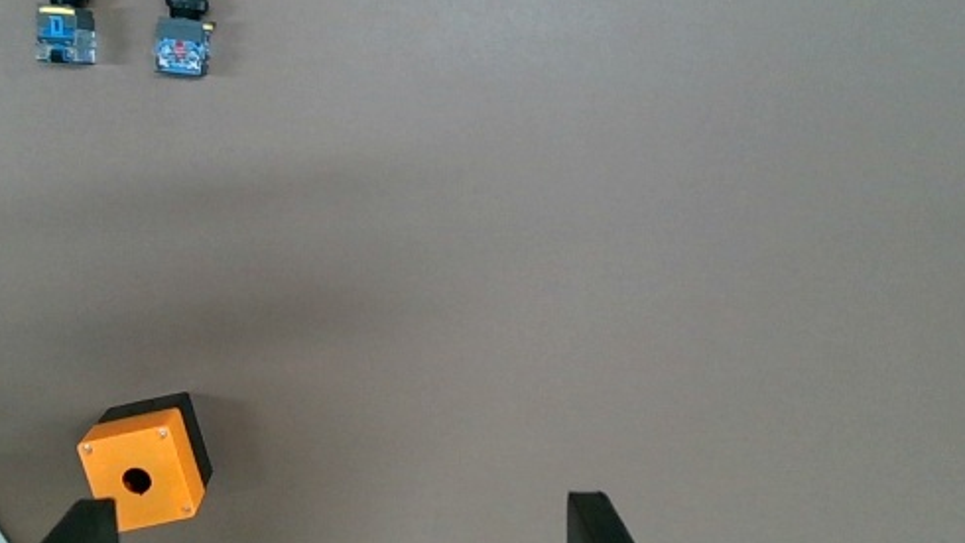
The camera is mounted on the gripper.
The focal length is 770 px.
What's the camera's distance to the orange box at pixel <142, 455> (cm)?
About 57.2 centimetres
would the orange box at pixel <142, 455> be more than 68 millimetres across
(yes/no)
Yes
